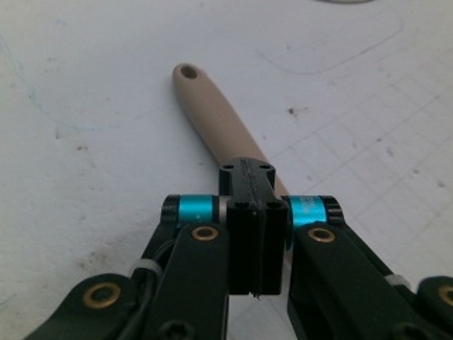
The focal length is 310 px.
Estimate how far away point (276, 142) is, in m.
0.17
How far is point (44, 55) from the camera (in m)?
0.18
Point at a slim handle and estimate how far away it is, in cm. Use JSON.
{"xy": [217, 122], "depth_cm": 14.9}
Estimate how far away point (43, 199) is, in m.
0.13
